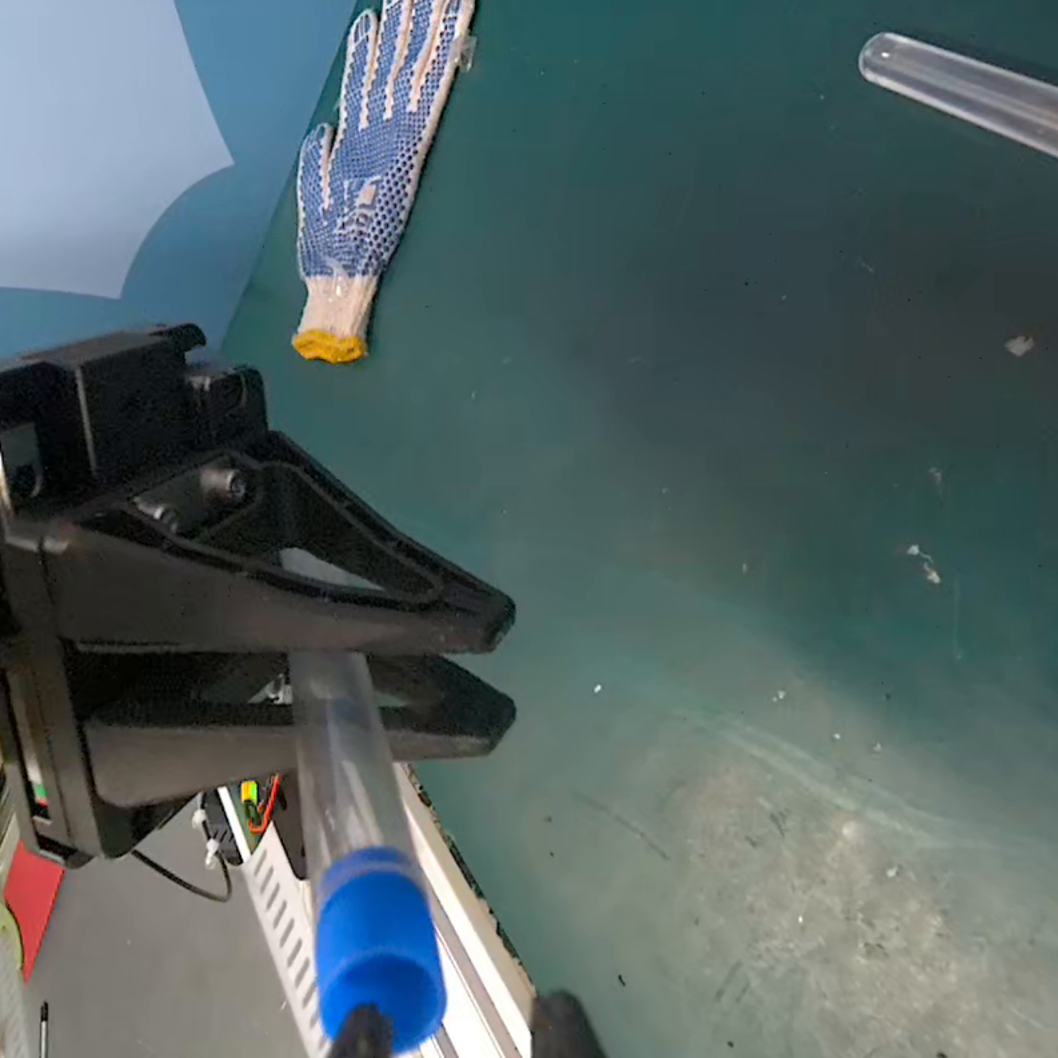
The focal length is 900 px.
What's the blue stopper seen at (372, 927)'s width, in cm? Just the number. 1.3
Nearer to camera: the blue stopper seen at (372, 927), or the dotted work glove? blue stopper
